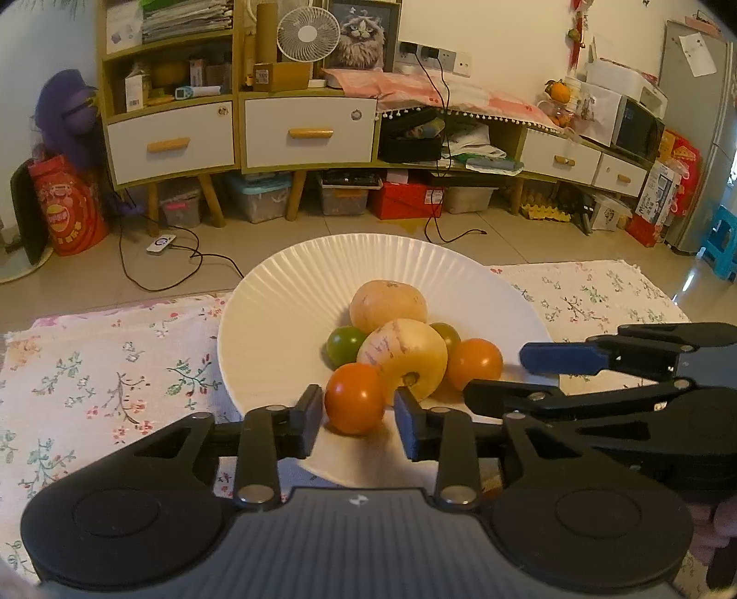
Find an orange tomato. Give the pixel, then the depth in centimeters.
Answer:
[355, 399], 14.9 centimeters

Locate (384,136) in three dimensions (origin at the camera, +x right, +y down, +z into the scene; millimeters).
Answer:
(78, -518, 902)

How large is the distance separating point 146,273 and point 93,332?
68.6cm

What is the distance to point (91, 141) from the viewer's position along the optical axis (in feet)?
2.286

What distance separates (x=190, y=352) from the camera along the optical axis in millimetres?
219

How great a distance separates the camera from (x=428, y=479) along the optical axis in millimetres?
136

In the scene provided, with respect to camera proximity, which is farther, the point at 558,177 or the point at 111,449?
the point at 558,177

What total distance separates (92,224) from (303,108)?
2.544 ft

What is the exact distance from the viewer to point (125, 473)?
55 millimetres

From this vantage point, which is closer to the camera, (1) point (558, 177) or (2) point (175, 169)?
(2) point (175, 169)

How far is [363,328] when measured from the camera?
0.214 metres

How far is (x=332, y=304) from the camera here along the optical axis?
24.8 cm

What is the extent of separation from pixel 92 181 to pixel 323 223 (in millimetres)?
804

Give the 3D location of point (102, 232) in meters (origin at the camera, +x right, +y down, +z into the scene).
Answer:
(-0.867, -0.281, 0.905)

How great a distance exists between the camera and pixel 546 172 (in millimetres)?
1091

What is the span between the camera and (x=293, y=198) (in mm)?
1002

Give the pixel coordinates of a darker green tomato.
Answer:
(448, 335)

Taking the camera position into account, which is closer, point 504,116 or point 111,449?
point 111,449

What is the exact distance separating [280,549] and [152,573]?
2.2 cm
